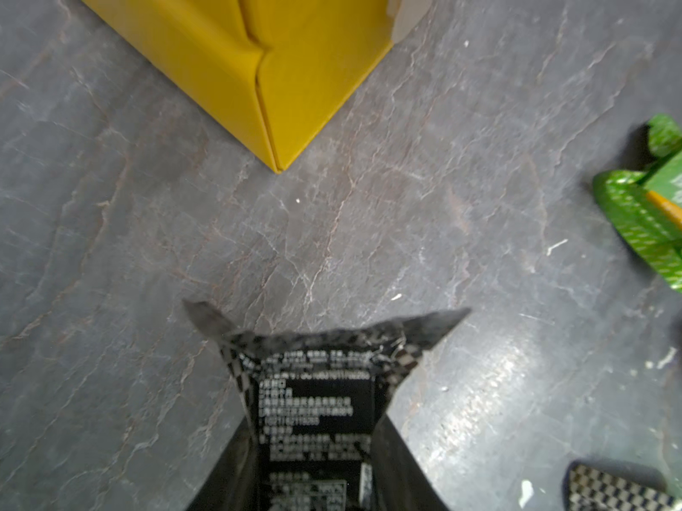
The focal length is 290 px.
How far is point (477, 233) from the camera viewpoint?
0.538ft

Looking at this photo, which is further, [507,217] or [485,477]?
[507,217]

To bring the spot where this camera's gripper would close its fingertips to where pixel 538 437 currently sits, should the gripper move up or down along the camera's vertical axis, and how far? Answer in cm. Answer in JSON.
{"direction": "down", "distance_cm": 3.3}

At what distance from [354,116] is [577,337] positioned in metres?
0.162

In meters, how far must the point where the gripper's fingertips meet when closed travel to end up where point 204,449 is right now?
0.078

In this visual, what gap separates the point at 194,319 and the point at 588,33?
0.280 meters

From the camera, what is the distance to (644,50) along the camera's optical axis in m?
0.193

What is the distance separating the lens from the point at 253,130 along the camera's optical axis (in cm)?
12.0

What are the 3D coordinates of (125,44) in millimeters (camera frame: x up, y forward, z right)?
(118, 159, -129)

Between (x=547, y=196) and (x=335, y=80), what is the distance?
13.1 centimetres

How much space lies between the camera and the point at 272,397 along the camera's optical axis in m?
0.073

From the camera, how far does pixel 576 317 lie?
163 mm

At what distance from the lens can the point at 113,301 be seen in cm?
13.7

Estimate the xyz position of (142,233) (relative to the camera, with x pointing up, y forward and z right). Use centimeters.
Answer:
(1.1, 14.4, -10.7)

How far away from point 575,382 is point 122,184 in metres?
0.258

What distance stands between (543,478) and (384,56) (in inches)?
8.86

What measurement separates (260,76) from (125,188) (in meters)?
0.112

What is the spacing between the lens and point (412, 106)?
6.76 inches

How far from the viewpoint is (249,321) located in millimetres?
143

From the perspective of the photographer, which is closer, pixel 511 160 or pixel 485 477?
pixel 485 477

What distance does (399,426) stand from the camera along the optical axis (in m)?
0.144

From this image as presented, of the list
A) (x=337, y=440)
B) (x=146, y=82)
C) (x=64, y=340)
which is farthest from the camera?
(x=146, y=82)

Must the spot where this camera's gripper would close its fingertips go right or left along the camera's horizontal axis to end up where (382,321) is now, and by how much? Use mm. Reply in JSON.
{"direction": "right", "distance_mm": 30}

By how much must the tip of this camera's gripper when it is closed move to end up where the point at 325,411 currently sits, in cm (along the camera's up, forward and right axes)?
(1.3, -1.9, 0.5)

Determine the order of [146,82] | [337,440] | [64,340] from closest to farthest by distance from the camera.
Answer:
[337,440]
[64,340]
[146,82]

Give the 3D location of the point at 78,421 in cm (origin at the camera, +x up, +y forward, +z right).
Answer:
(-7.7, 12.7, -12.9)
